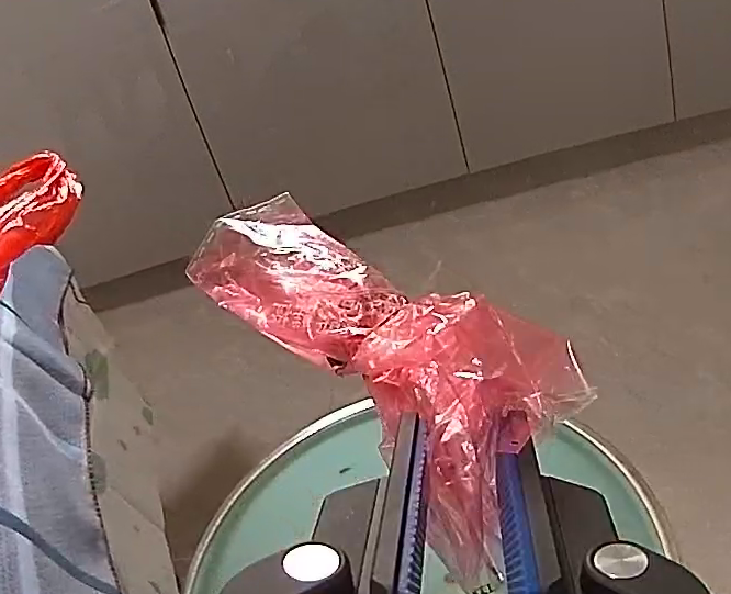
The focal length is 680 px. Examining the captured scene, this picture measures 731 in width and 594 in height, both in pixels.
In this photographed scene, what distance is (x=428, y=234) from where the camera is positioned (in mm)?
1218

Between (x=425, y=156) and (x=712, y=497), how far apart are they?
756 millimetres

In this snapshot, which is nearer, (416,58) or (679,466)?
(679,466)

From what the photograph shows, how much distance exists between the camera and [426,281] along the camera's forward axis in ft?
3.64

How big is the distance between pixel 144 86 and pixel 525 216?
0.70 meters

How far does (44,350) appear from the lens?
0.40 metres

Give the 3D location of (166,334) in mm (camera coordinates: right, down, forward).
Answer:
(-375, 71, 1235)

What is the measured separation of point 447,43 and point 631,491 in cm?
94.0

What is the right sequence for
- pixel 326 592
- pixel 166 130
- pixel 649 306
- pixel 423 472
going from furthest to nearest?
pixel 166 130, pixel 649 306, pixel 423 472, pixel 326 592

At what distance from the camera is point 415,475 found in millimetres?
101

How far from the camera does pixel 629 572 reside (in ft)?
0.24

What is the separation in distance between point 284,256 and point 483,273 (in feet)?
3.03

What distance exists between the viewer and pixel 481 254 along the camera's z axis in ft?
3.69

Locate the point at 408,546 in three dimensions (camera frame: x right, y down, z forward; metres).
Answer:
(0.005, 0.033, 0.086)

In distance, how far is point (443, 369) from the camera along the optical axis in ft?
0.38

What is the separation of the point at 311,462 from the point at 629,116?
3.368ft

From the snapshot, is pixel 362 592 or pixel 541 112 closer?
pixel 362 592

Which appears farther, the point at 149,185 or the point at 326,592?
the point at 149,185

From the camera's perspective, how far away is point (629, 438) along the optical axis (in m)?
0.75

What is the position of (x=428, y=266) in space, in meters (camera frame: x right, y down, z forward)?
(0.106, -0.052, 1.145)

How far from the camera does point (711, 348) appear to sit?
808mm

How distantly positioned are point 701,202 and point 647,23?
1.077 feet

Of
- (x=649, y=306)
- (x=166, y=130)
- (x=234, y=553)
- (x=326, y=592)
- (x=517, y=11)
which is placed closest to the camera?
(x=326, y=592)
